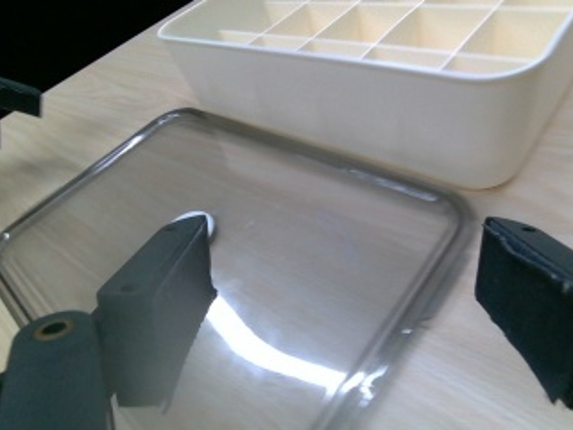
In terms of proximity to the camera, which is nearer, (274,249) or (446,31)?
(274,249)

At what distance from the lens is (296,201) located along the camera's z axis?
0.251 m

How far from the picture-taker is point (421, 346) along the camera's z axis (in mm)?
166

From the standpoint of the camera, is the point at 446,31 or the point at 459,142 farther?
the point at 446,31

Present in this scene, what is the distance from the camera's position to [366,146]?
24.1cm

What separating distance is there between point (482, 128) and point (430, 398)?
0.404 feet

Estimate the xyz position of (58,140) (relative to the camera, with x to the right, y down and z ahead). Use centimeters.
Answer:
(-23.9, -7.8, 42.1)

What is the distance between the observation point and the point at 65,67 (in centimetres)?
67.8

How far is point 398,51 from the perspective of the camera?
25.0 cm

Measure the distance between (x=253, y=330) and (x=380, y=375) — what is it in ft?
0.217

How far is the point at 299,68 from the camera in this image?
0.745ft

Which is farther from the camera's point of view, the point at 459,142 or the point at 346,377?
the point at 459,142

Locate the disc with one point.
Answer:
(210, 223)

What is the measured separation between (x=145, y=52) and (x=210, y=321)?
44.8cm

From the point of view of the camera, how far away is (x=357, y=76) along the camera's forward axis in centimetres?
20.1

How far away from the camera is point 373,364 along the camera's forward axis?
16.7cm

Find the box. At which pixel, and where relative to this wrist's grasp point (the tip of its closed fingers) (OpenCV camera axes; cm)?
[360,99], offset (2.6, -7.0, 10.2)

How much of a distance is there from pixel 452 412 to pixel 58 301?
0.768 feet

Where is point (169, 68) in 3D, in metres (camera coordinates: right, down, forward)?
(-0.138, -0.173, 0.469)
